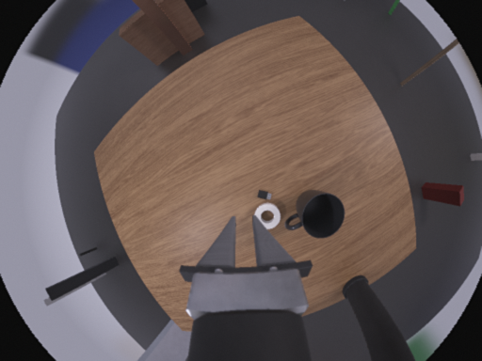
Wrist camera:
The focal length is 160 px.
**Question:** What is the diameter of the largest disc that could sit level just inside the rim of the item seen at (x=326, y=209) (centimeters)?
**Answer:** 8

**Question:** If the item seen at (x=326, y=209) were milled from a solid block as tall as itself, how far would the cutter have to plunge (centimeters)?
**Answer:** 10

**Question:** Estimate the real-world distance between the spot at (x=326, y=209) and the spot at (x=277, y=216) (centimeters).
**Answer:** 12

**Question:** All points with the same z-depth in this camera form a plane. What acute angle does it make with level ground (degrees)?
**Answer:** 11

